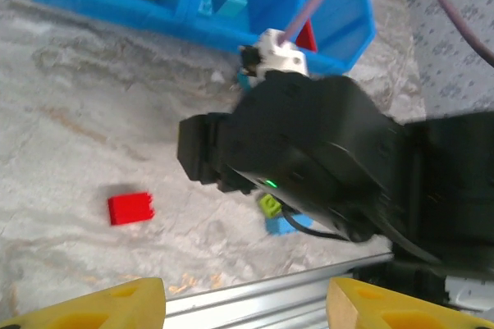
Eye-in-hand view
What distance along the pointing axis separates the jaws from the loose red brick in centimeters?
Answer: ~22 centimeters
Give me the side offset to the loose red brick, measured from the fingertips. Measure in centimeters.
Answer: left by 12 centimeters
